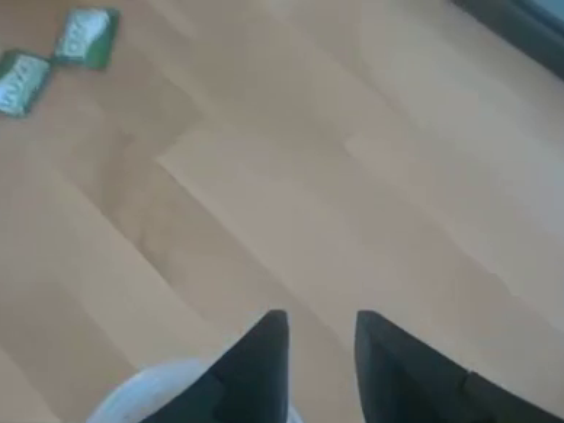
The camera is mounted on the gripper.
Pointing the TCP at the pale green packet at pixel (86, 41) means moving it in the image up.
The pale green packet at pixel (86, 41) is at a depth of 0.330m.
The off-center distance of the pale green packet at pixel (86, 41) from the gripper centerline is 0.139m left.
